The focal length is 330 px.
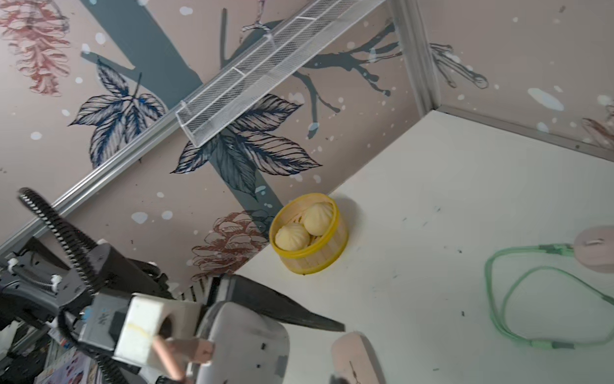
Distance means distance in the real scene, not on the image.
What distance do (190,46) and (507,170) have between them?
0.636m

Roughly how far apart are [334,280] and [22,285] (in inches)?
20.11

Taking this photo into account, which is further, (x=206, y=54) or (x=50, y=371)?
(x=50, y=371)

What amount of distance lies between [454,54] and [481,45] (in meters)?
0.071

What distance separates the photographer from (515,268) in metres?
0.548

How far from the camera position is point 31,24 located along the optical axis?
502 millimetres

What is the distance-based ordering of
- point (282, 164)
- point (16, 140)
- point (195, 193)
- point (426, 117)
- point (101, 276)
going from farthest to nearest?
point (426, 117), point (282, 164), point (195, 193), point (16, 140), point (101, 276)

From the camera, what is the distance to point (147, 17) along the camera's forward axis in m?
0.583

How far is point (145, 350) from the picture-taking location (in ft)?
0.505

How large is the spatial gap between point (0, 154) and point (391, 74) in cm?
86.2

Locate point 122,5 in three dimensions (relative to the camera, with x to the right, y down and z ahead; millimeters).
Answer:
(-330, -310, 557)

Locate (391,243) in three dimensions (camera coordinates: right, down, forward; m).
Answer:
(0.157, 0.094, 0.671)

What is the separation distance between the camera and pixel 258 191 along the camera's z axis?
2.700 ft

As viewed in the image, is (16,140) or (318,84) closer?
(16,140)

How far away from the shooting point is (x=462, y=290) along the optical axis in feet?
1.824

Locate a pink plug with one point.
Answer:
(195, 348)

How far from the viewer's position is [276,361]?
0.218m

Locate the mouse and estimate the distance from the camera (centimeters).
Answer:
(358, 370), 50.6 centimeters

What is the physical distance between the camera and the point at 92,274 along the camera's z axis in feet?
0.694
